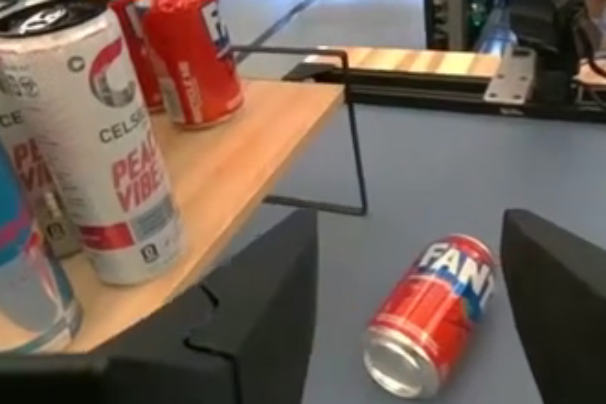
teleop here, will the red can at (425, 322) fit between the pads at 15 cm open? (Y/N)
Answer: Y
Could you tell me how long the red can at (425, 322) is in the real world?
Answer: 12.7 cm
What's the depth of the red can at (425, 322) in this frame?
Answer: 39.9 cm
